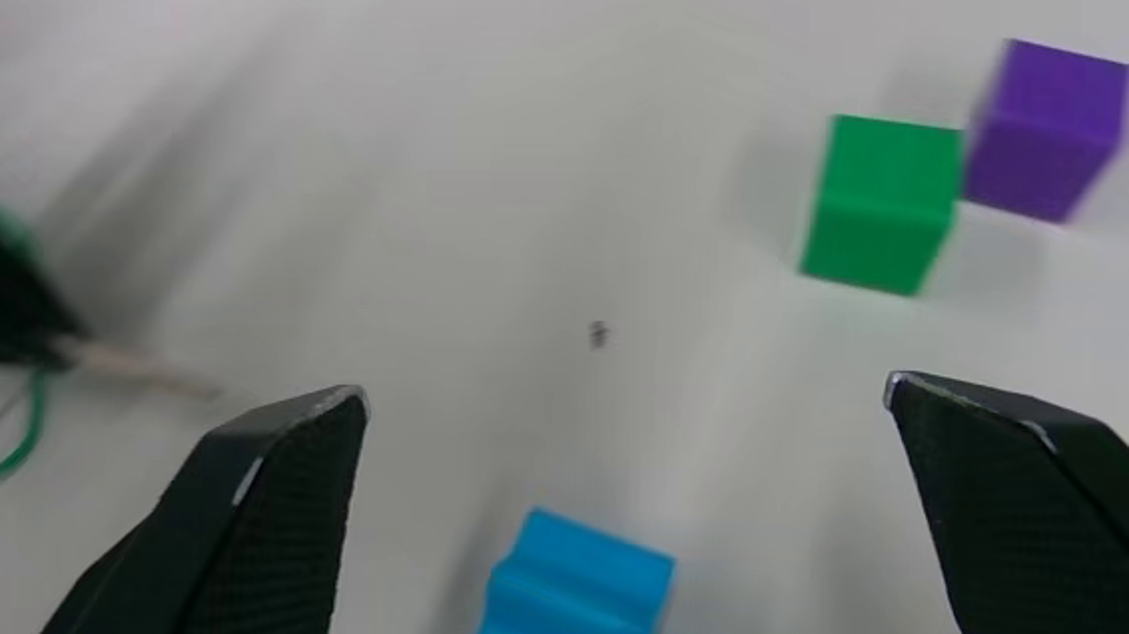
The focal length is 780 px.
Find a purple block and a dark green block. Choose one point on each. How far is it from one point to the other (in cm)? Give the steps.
Purple block: pixel (1052, 126), depth ≈ 18.0 cm
Dark green block: pixel (884, 200), depth ≈ 17.2 cm
Difference in the image plane ≈ 4.7 cm
Depth difference = 18.0 − 17.2 = 0.8 cm
Total distance = √(difference in the image plane² + depth difference²) = √(4.7² + 0.8²) = 4.8 cm
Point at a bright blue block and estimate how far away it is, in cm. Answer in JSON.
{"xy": [573, 623], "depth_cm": 14.5}
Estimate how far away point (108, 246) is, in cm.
22.1
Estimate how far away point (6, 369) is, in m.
0.200
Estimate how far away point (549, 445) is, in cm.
17.6
